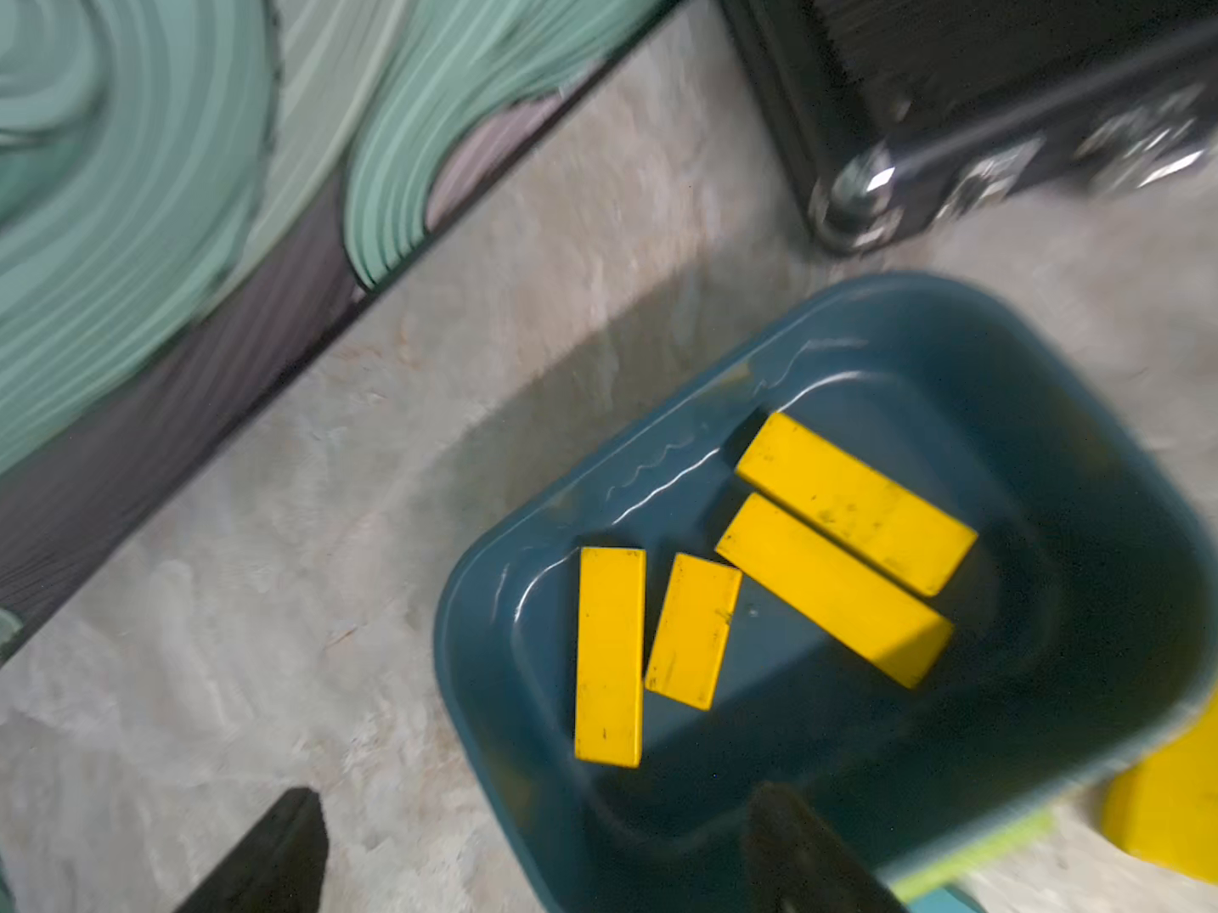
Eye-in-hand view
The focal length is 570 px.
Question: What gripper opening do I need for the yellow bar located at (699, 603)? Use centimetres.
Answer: Roughly 2.9 centimetres

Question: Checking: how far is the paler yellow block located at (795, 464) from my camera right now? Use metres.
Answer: Roughly 0.242 metres

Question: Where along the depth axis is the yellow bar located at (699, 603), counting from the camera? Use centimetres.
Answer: Roughly 24.8 centimetres

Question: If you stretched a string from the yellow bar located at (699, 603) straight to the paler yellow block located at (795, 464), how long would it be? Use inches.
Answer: Roughly 2.7 inches

